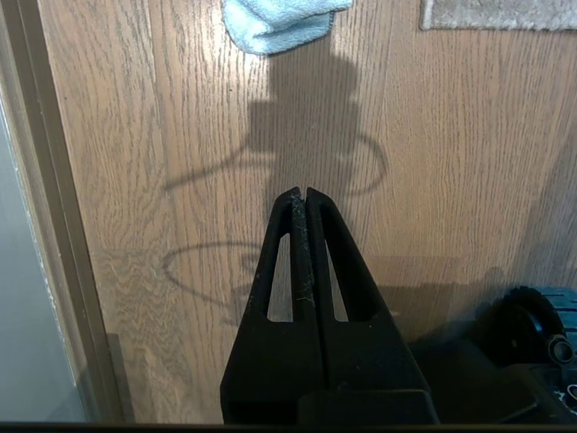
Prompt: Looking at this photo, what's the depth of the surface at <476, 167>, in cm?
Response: Approximately 48 cm

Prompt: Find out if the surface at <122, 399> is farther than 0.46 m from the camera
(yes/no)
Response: Yes

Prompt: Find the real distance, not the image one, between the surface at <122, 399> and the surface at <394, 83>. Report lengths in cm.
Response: Approximately 62 cm

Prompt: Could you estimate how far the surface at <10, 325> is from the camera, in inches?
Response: Approximately 15 in

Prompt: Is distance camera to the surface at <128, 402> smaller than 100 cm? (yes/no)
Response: Yes

